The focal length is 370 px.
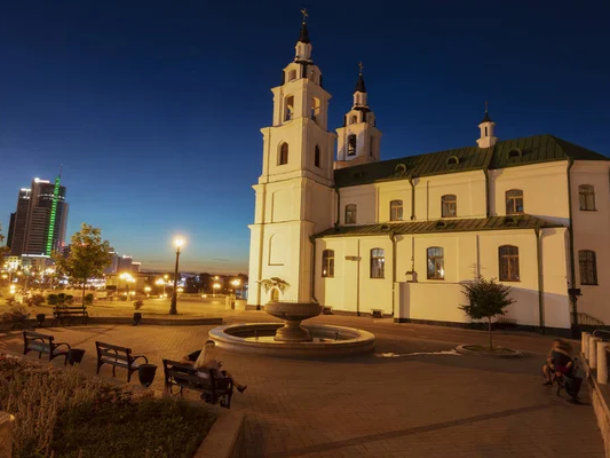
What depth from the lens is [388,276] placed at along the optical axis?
30.0 metres

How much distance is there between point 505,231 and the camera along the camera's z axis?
1001 inches

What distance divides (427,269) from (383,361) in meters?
17.0

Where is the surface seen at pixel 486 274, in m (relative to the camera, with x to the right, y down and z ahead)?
(12.71, 3.15, 25.83)

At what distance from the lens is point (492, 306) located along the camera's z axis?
15.5 metres

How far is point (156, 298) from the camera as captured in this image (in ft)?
164

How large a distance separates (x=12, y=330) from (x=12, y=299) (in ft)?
54.6

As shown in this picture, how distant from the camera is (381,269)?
1214 inches

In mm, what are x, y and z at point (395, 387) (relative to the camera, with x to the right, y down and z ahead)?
(2273, 3976, 9340)

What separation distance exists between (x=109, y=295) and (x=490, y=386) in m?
43.0

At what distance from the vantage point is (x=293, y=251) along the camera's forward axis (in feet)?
112

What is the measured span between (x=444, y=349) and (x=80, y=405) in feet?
45.6

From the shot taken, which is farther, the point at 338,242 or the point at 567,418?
the point at 338,242

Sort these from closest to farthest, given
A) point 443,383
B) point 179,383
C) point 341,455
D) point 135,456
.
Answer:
point 135,456 → point 341,455 → point 179,383 → point 443,383

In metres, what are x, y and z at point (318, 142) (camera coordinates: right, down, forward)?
(1.39, -8.64, 37.41)

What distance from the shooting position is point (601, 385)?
7727mm

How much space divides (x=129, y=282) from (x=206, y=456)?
5710 cm

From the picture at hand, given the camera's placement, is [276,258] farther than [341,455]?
Yes

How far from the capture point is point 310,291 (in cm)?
3418

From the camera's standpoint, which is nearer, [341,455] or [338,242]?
[341,455]

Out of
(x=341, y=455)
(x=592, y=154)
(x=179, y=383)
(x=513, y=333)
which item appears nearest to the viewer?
(x=341, y=455)

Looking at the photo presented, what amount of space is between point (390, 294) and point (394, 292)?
1170 mm

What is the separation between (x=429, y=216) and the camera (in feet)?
102
